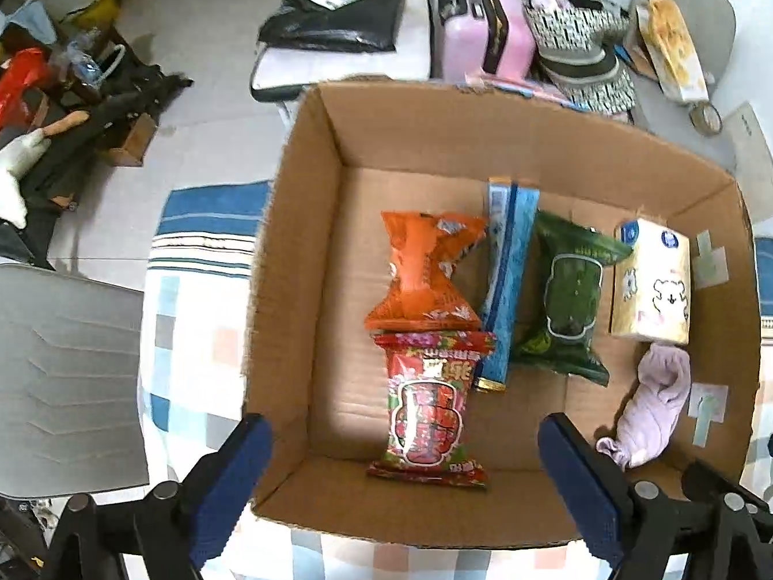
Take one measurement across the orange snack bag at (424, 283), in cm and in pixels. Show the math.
Actual size ≈ 7.6 cm
Endpoints: (421, 330), (429, 213)
Apparent size = √((429 - 421)² + (330 - 213)²) = 117 px
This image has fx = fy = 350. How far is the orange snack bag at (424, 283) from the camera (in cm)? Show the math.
Distance from the camera = focal length · actual size / apparent size = 350 · 7.6 / 117 = 22.7 cm
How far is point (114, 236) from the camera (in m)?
1.036
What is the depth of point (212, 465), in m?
0.078
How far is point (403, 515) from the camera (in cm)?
16.9
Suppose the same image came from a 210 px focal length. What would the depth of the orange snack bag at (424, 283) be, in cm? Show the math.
Distance from the camera = focal length · actual size / apparent size = 210 · 7.6 / 117 = 13.6 cm
